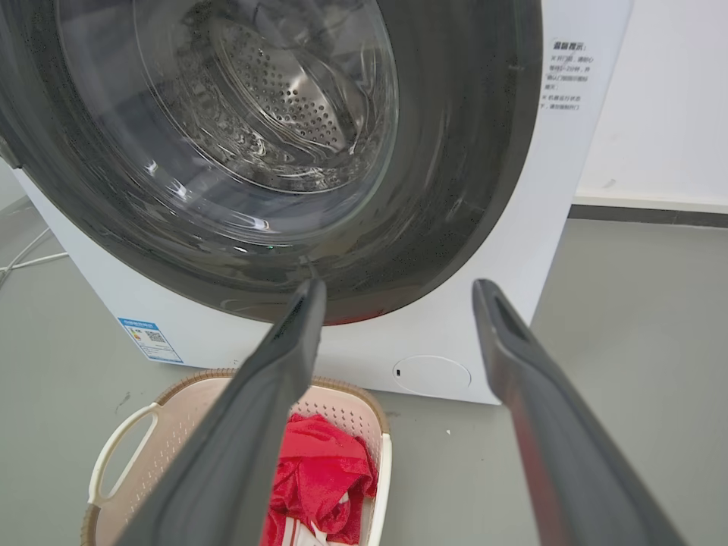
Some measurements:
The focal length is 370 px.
Depth estimate for the basket @ (161, 425), please. [m] Roughly is fine. Number only.
0.49
From this vantage point, how far off is pixel (661, 256) in m? Roughly is fine. Number only.
0.81
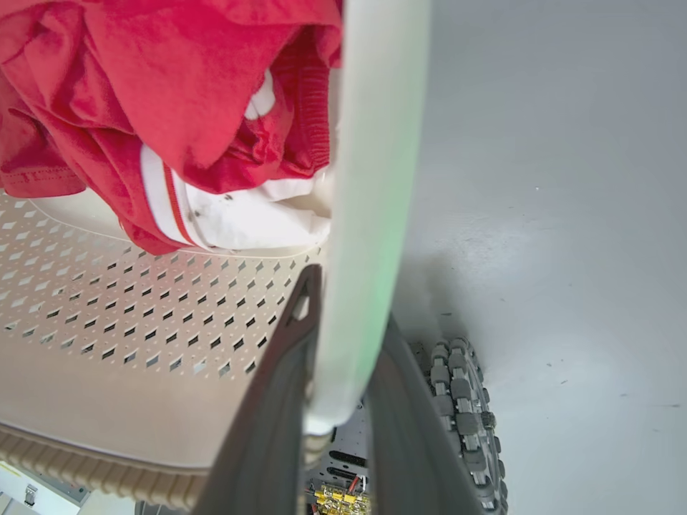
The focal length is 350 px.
Depth estimate for the roller-rimmed wheel @ (461, 415), please. [m] Roughly is fine. Number only.
0.35
From this vantage point, how far off is pixel (595, 71) in m? Roughly is fine. Number only.
0.31
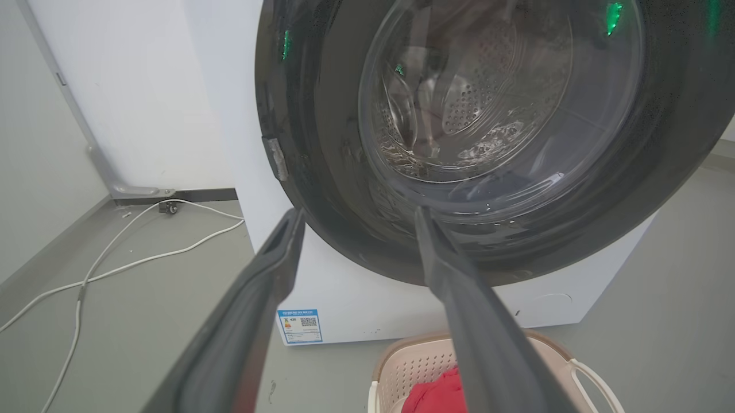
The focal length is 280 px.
Depth estimate for the basket @ (413, 361), please. [m] Roughly is fine. Number only.
0.45
From this vantage point, how far off is pixel (432, 60) in m? Roughly is fine. Number only.
0.32
